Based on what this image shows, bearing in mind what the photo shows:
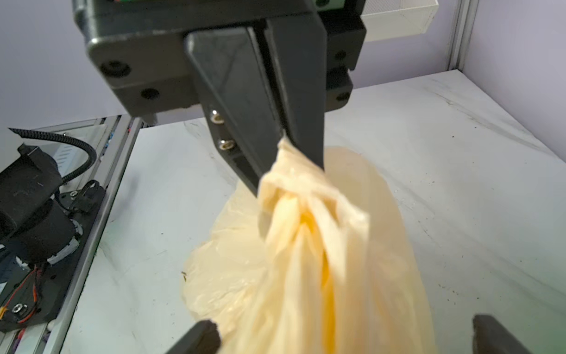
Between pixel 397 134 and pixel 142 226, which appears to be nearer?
pixel 142 226

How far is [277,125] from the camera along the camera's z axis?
0.10m

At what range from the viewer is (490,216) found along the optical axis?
0.39 meters

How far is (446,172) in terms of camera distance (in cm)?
45.8

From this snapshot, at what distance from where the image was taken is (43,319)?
42.3cm

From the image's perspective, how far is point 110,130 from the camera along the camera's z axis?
2.263 ft

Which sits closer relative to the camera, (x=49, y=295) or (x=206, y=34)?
(x=206, y=34)

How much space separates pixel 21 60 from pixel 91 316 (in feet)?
1.58

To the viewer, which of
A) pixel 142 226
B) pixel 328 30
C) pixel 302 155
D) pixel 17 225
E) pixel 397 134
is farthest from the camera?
pixel 397 134

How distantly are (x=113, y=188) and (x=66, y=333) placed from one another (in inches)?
8.32

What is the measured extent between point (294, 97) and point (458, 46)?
0.73 m

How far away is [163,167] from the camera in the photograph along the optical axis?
0.58m

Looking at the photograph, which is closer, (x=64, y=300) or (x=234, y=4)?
(x=234, y=4)

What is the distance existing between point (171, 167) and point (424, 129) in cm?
45.2

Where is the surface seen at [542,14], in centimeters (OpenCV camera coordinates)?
(43.2, -25.4, 43.5)

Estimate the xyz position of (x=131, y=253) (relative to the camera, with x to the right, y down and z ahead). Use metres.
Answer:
(-0.193, 0.093, 0.467)

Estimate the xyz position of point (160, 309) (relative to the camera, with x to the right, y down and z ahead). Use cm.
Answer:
(-13.4, 14.1, 40.3)

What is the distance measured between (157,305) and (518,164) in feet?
1.78

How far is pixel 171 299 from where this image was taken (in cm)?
40.9

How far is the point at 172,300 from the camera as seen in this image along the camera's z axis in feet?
1.34

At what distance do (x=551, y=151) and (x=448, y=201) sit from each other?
219mm

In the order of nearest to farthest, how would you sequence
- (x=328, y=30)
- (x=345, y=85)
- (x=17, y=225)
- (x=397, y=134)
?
1. (x=328, y=30)
2. (x=345, y=85)
3. (x=17, y=225)
4. (x=397, y=134)

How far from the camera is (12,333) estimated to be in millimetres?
425
